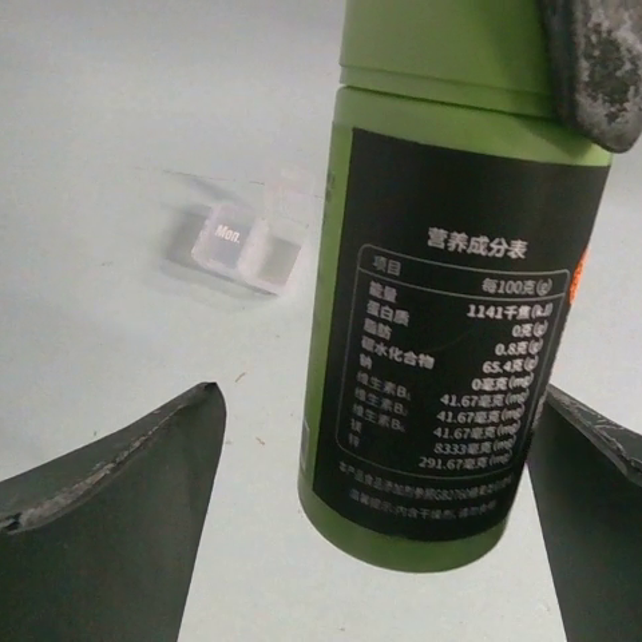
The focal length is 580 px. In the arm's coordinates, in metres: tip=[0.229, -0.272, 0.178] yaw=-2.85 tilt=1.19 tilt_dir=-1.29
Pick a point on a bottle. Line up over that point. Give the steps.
Bottle: pixel (446, 308)
Going straight down, the gripper lands at: (369, 395)
Gap right in the picture ≈ 0.011 m
Gap up in the picture ≈ 0.003 m
Picture right, in the arm's axes = (cos(yaw), sin(yaw)) = (cos(-2.85), sin(-2.85)) = (-0.958, -0.287)
Picture up, in the arm's axes = (-sin(yaw), cos(yaw)) = (0.287, -0.958)
Move = gap right * picture right + gap up * picture up = 0.011 * (-0.958, -0.287) + 0.003 * (0.287, -0.958) = (-0.010, -0.006) m
Target = tip + move = (0.229, -0.272) + (-0.010, -0.006) = (0.219, -0.278) m
Length of the move = sqrt((-0.010)^2 + (-0.006)^2) = 0.012 m
Lined up already (within 0.02 m)? 0.012 < 0.02, so yes
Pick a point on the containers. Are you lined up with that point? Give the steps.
Containers: pixel (253, 242)
Going straight down, the gripper lands at: (369, 395)
Gap right in the picture ≈ -0.063 m
Gap up in the picture ≈ 0.116 m
Picture right, in the arm's axes = (cos(yaw), sin(yaw)) = (cos(-2.85), sin(-2.85)) = (-0.958, -0.287)
Picture up, in the arm's axes = (-sin(yaw), cos(yaw)) = (0.287, -0.958)
Move = gap right * picture right + gap up * picture up = -0.063 * (-0.958, -0.287) + 0.116 * (0.287, -0.958) = (0.094, -0.093) m
Target = tip + move = (0.229, -0.272) + (0.094, -0.093) = (0.323, -0.365) m
Length of the move = sqrt(0.094^2 + (-0.093)^2) = 0.132 m
Lined up (within 0.02 m)? 0.132 >= 0.02, so no
